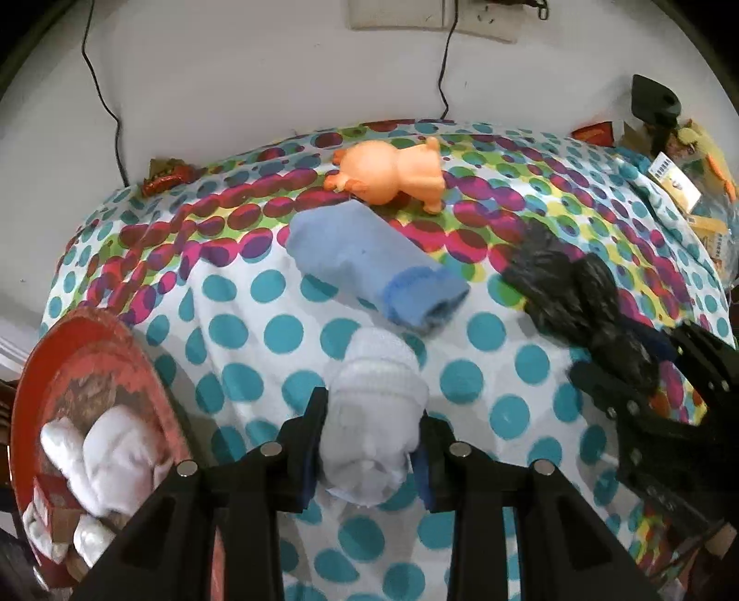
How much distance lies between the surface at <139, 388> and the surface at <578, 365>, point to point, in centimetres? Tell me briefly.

~27.7 centimetres

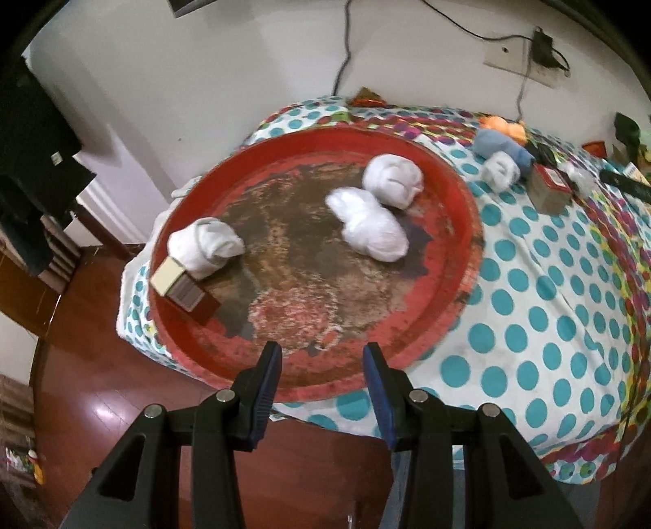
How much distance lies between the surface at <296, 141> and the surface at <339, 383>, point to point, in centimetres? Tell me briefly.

~30.9 centimetres

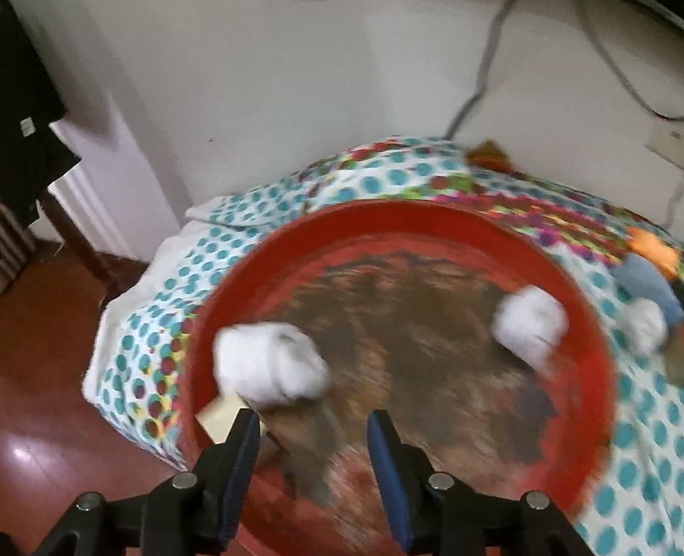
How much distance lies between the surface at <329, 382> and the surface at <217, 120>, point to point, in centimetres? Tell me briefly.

~54.9 centimetres

